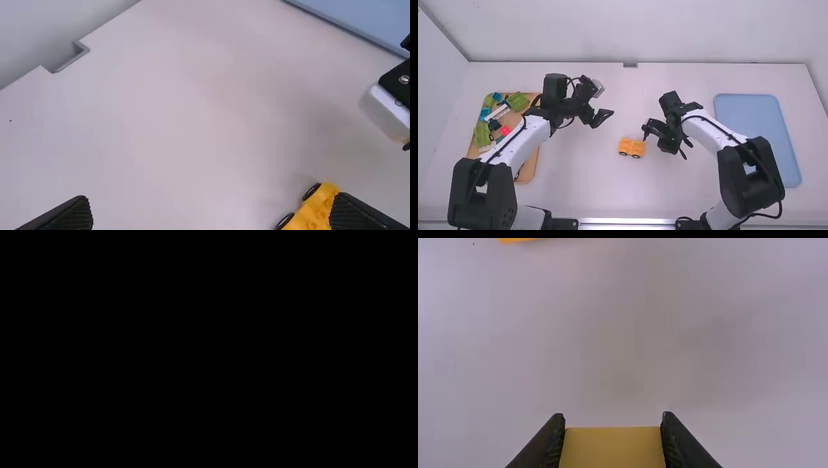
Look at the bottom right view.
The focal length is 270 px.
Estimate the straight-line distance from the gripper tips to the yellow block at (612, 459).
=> 13 millimetres
